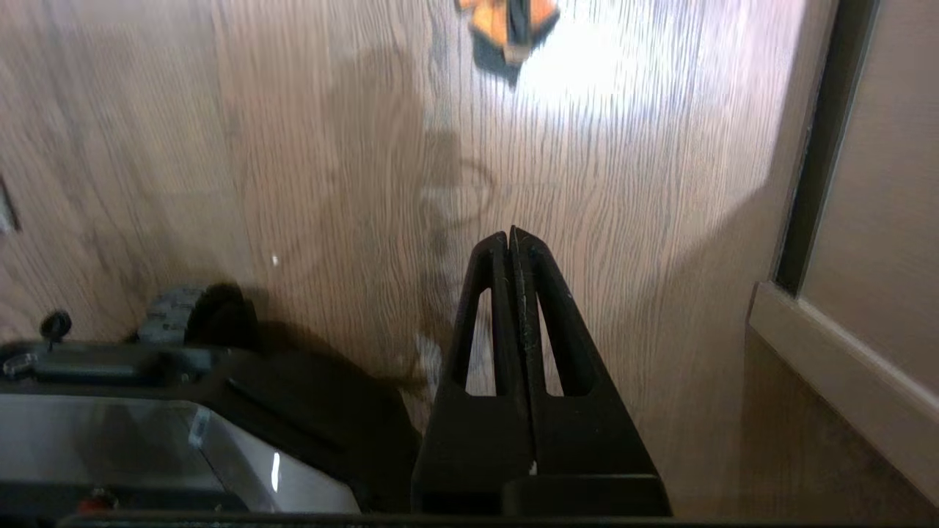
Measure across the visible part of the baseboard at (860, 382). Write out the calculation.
Actual size ≈ 6.2 cm
Opposite edges: (835, 409), (883, 359)
Apparent size = sqrt((883 - 835)^2 + (409 - 359)^2) = 69 px
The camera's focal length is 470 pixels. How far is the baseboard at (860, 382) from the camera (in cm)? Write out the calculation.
Depth = focal length * actual size / apparent size = 470 * 6.2 / 69 = 42.2 cm
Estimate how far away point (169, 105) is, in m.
0.504
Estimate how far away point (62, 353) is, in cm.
38.4
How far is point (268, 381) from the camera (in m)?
0.392
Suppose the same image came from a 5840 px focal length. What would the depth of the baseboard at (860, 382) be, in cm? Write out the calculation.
Depth = focal length * actual size / apparent size = 5840 * 6.2 / 69 = 524.8 cm
